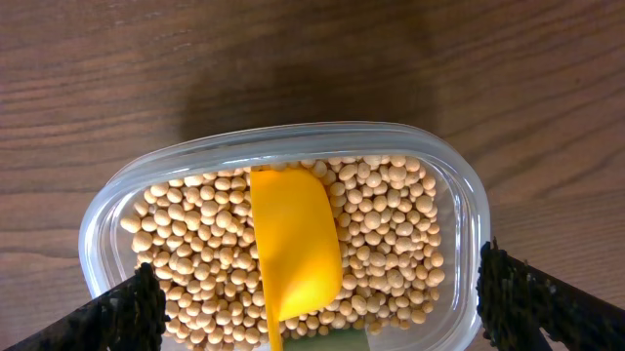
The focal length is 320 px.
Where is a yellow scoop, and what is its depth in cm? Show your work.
Location: (294, 222)
Endpoints: (260, 262), (339, 251)
Size in the image = √((339 - 260)² + (262 - 251)²) = 80 px
True size ≈ 3.3 cm
Distance from the camera = focal length × true size / size in the image = 320 × 3.3 / 80 = 13.2 cm
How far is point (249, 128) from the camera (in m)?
0.181
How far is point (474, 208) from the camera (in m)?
0.122
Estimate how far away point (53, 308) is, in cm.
21.4
